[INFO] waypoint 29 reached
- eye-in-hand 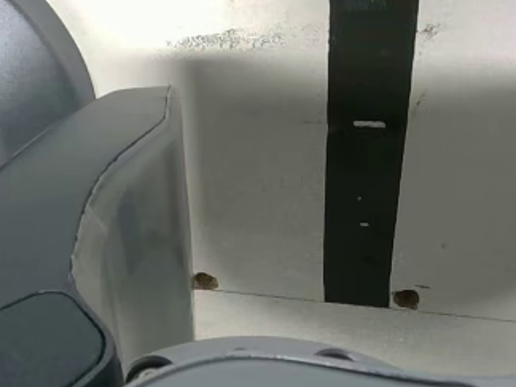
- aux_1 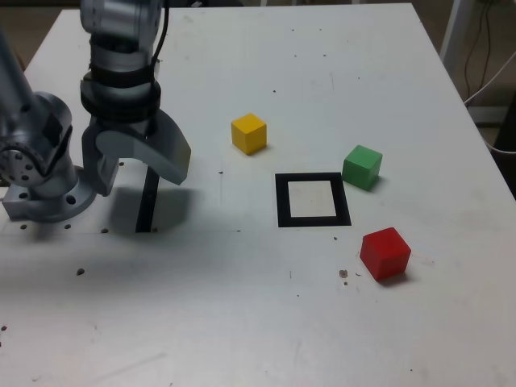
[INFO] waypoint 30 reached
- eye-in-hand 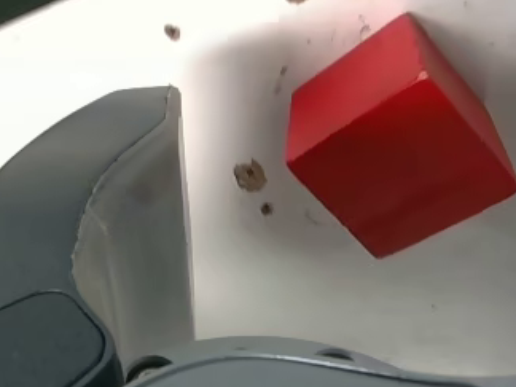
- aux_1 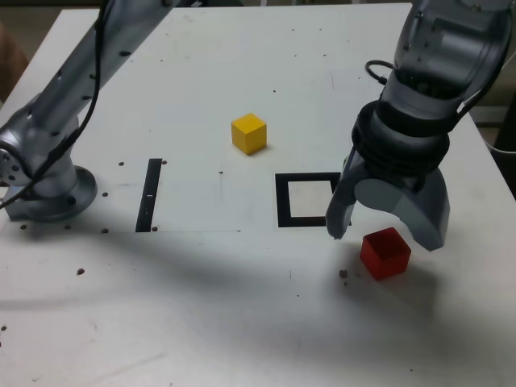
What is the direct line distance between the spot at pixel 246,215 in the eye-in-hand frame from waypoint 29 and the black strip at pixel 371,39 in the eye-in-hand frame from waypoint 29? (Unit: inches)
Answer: ~2.6 inches
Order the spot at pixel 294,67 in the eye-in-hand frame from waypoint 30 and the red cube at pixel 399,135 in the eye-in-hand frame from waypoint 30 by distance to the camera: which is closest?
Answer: The red cube at pixel 399,135 in the eye-in-hand frame from waypoint 30
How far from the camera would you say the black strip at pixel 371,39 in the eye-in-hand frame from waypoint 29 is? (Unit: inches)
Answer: ~6.0 inches
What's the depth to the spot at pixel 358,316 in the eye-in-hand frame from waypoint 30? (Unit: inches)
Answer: ~9.6 inches
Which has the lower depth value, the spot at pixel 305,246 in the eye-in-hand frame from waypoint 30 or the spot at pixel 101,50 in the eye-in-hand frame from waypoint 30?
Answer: The spot at pixel 101,50 in the eye-in-hand frame from waypoint 30
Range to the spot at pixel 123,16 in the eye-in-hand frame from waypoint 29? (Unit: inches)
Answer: ~6.1 inches
